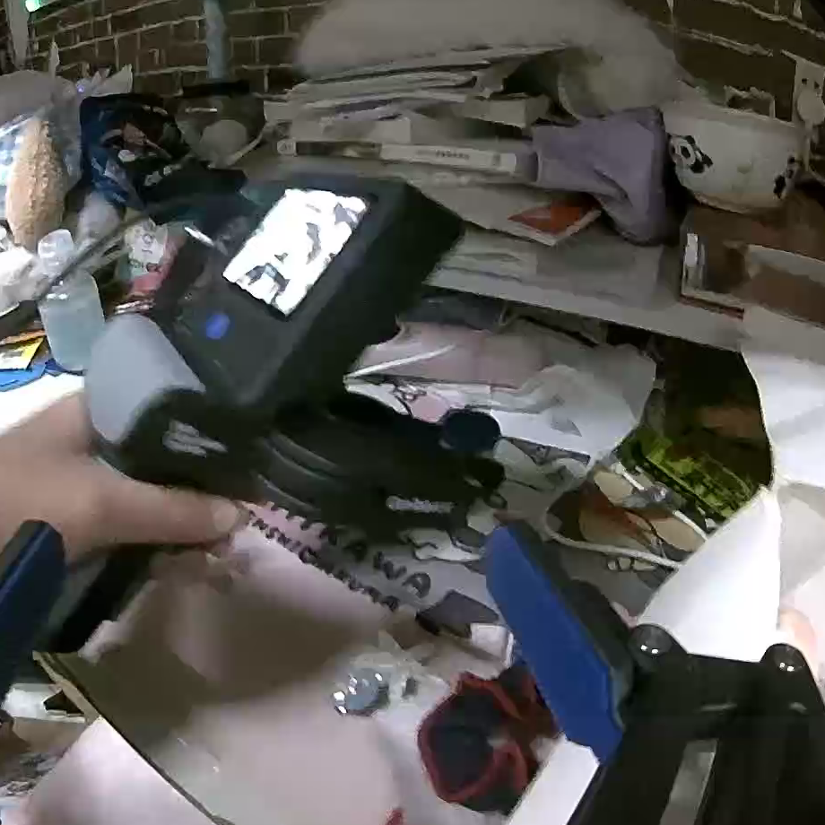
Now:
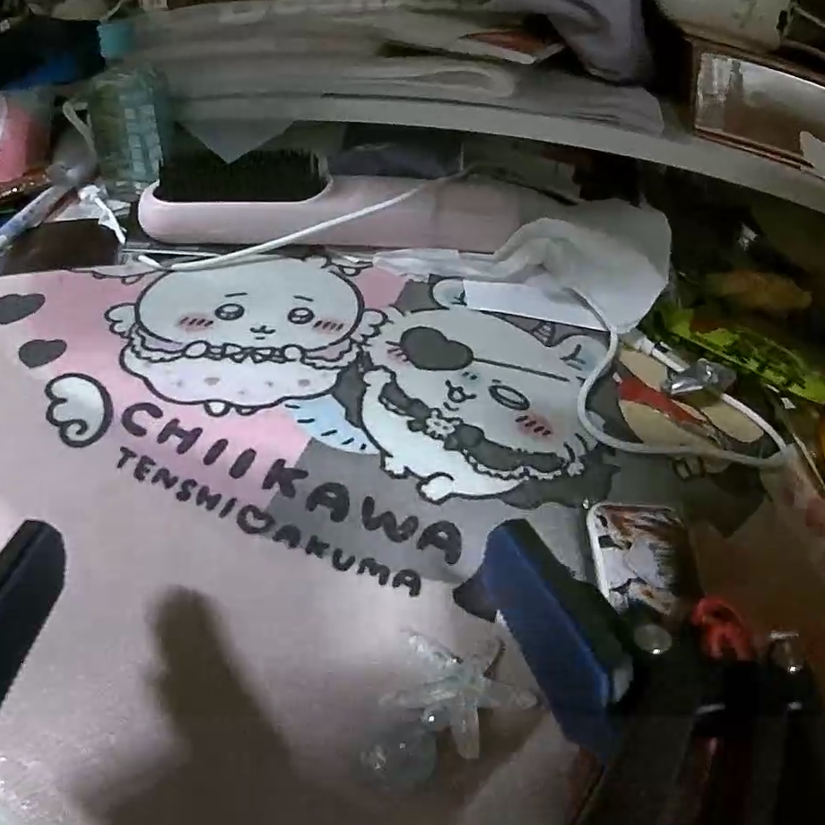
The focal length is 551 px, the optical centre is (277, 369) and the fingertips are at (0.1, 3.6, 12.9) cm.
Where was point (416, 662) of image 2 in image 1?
[377, 647]
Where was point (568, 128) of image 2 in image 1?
[574, 300]
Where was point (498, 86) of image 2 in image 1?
[526, 265]
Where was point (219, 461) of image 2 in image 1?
[294, 518]
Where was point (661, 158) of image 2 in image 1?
[641, 324]
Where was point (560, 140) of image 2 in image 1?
[567, 309]
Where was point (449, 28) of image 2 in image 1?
[502, 206]
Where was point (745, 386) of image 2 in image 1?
[696, 506]
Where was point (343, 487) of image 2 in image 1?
[367, 543]
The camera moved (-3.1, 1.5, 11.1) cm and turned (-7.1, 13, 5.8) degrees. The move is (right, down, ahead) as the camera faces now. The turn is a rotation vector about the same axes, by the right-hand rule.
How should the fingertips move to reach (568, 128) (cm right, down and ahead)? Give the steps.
In image 1: (574, 300)
Lens distortion: too large to triangulate
Depth by eye ≈ 20.6 cm
Right of the camera ≈ 13.2 cm
Down from the camera ≈ -10.9 cm
From the fingertips = (right, down, depth) - fingertips = (13.2, -10.9, 20.6) - (0.1, 3.6, 12.9) = (13.1, -14.5, 7.7) cm
Between the fingers? no
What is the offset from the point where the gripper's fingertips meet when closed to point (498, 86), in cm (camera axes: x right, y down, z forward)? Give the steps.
In image 1: (526, 265)
Lens distortion: too large to triangulate
Depth by eye ≈ 21.8 cm
Right of the camera ≈ 10.3 cm
Down from the camera ≈ -13.3 cm
From the fingertips = (right, down, depth) - fingertips = (10.3, -13.3, 21.8) - (0.1, 3.6, 12.9) = (10.2, -16.9, 8.9) cm
Between the fingers? no
